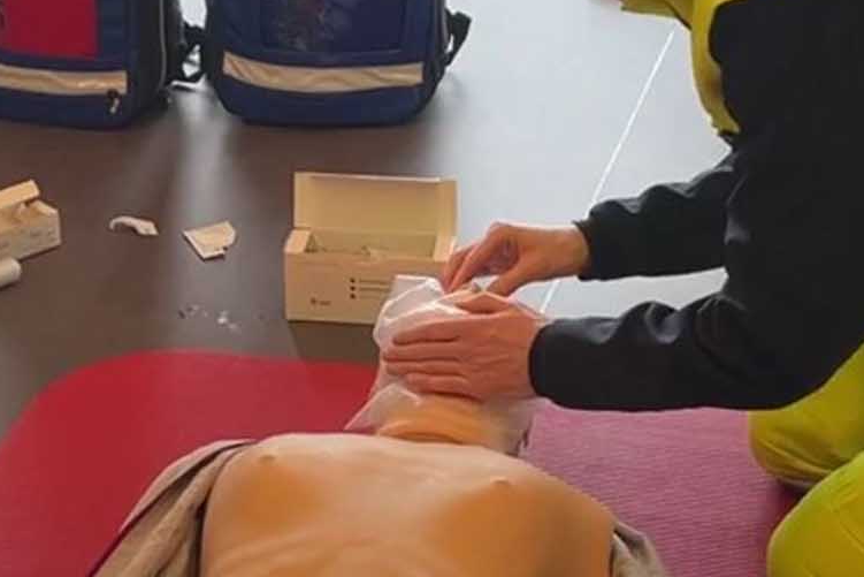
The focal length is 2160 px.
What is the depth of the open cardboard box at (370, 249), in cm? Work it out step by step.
Endpoints: (282, 247), (455, 247)
True size ≈ 19.8 cm
Size in the image = 455 − 282 = 173 px
Depth = focal length × true size / size in the image = 2160 × 19.8 / 173 = 247.2 cm
